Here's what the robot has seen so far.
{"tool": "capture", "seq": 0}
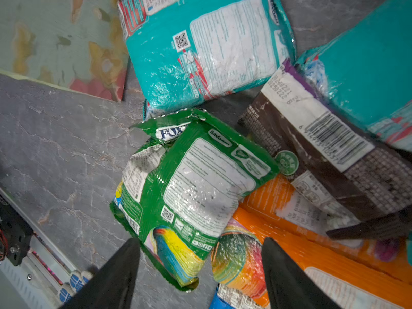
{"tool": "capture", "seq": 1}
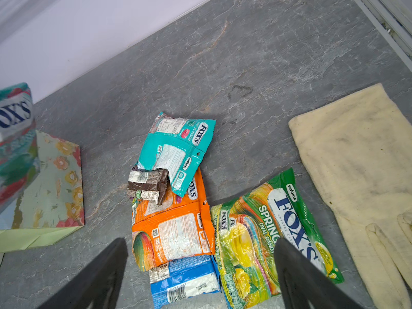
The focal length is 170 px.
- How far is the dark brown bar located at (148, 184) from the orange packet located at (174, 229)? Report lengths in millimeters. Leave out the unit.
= 86
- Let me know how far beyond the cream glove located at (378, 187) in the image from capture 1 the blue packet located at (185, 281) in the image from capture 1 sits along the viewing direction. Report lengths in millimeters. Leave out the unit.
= 44
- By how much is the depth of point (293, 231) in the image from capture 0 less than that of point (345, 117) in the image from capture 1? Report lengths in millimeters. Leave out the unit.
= 136
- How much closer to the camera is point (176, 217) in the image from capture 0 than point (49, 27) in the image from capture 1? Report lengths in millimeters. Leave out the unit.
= 326
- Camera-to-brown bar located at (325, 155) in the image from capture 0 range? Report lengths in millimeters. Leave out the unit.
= 107
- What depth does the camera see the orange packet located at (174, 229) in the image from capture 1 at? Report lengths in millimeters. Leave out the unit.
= 272
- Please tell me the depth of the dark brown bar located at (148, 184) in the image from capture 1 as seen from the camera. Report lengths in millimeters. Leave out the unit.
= 302
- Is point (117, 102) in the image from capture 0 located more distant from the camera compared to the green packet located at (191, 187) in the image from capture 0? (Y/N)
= Y.
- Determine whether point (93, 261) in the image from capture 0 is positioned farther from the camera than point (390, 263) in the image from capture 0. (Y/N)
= Y.
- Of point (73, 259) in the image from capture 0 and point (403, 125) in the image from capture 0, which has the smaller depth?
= point (403, 125) in the image from capture 0
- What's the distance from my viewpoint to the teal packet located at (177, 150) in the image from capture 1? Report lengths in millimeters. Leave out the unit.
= 287
